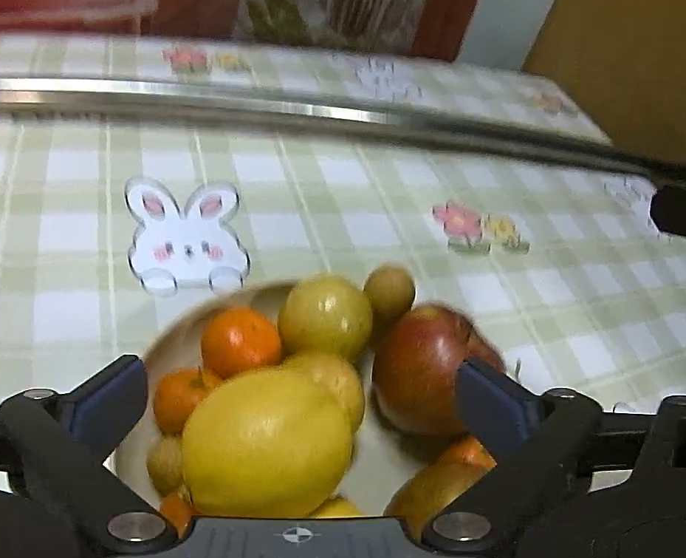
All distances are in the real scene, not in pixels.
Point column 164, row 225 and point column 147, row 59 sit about 8.4 in from each other.
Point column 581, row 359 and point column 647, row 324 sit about 3.9 in from each other.
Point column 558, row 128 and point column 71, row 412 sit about 24.2 in from each other.
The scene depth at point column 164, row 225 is 12.4 in.
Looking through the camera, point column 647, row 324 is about 15.7 in away.
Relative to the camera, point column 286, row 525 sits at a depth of 2.5 in.
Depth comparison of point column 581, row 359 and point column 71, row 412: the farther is point column 581, row 359.
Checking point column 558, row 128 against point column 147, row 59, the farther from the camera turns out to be point column 558, row 128.
